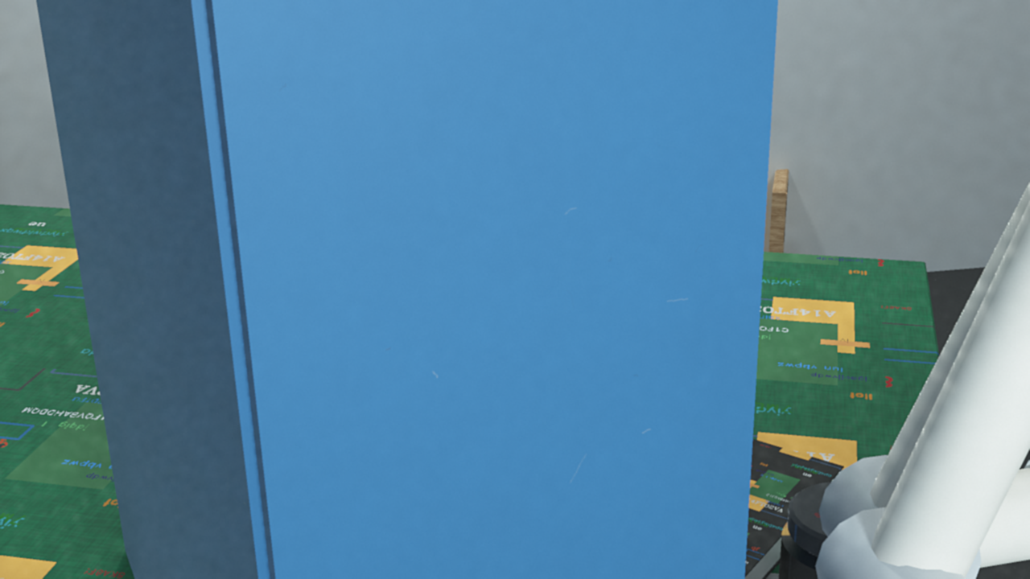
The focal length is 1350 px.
- camera-to-point at column 889, row 30 distance: 3214mm
- larger camera distance the point at column 201, row 310 or the point at column 761, row 556: The point at column 761, row 556
- range the point at column 761, row 556 to the point at column 341, row 140: 537mm
- the point at column 549, row 396 depth estimate: 421mm
- sensor-to-point at column 903, row 578 distance: 583mm
